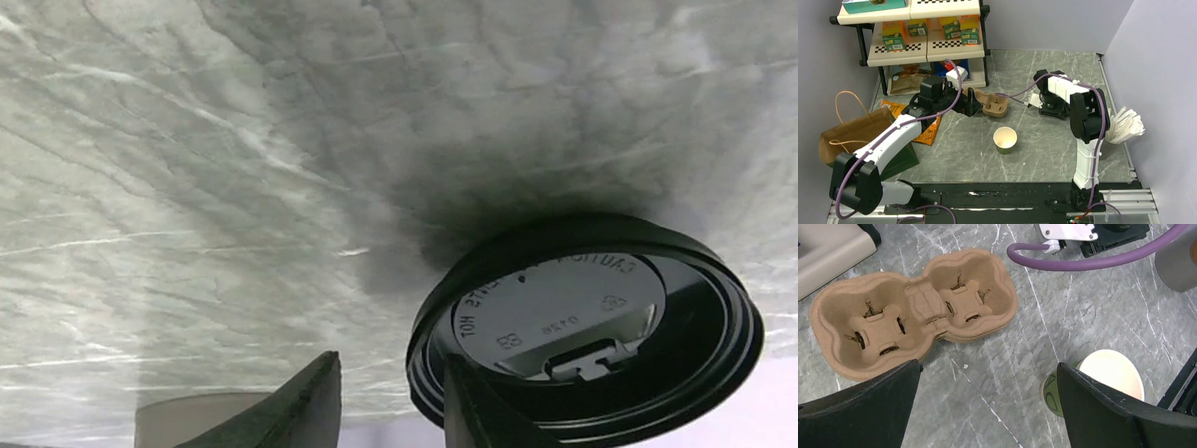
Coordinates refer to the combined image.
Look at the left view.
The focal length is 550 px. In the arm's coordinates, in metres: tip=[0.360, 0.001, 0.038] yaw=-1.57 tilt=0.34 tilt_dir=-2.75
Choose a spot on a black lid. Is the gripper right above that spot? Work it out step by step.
Black lid: at (587, 319)
Going straight down, the gripper lands at: (381, 280)
Gap right in the image ≈ 0.055 m
Gap up in the image ≈ 0.003 m
Image right, in the arm's axes = (cos(yaw), sin(yaw)) = (cos(-1.57), sin(-1.57)) = (0.001, -1.000)
Image up, in the arm's axes = (-sin(yaw), cos(yaw)) = (1.000, 0.001)
Move = gap right × image right + gap up × image up = 0.055 × (0.001, -1.000) + 0.003 × (1.000, 0.001) = (0.003, -0.055) m
Goal = tip + move = (0.360, 0.001) + (0.003, -0.055) = (0.363, -0.054) m
Distance to move = √(0.003² + (-0.055)²) = 0.055 m
Lined up (within 0.02 m)? 0.055 ≥ 0.02, so no
